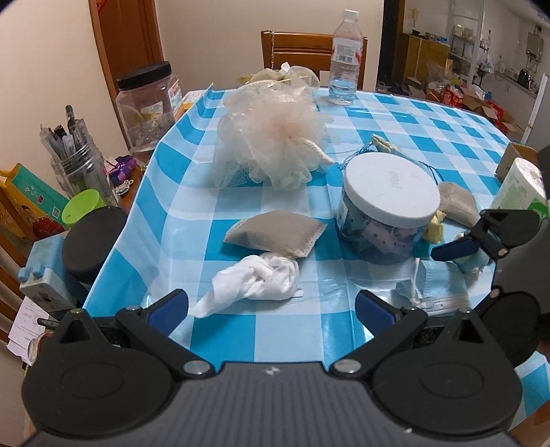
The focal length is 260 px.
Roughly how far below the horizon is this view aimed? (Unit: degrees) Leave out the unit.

48

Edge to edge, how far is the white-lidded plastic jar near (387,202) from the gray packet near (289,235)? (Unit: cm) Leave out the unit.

1.3

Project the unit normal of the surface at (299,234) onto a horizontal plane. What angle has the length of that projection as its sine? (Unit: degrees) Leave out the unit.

8

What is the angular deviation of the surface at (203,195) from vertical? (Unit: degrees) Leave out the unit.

90

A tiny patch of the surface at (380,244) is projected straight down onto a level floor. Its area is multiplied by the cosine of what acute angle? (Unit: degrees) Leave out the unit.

88

